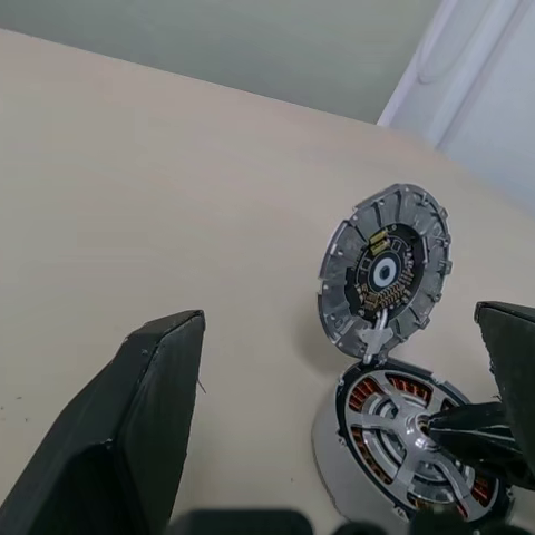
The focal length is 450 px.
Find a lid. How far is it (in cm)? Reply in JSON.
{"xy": [386, 266], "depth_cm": 21.8}
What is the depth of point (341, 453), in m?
0.185
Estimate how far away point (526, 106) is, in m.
0.934
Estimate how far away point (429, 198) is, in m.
0.215
